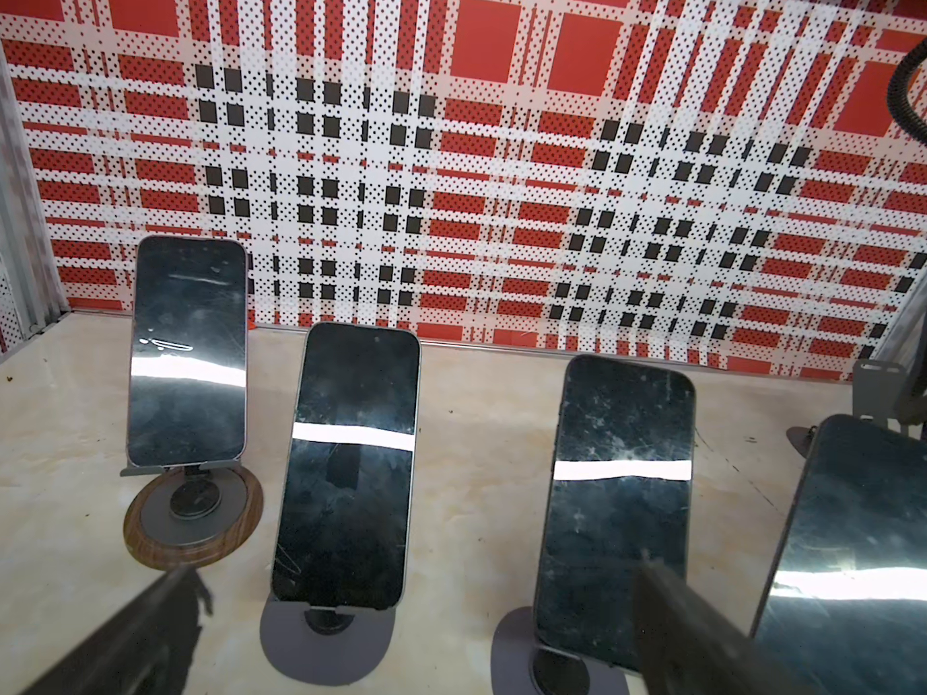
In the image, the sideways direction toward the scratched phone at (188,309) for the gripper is left.
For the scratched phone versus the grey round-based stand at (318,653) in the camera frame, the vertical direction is up.
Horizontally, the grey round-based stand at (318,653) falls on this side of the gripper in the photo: left
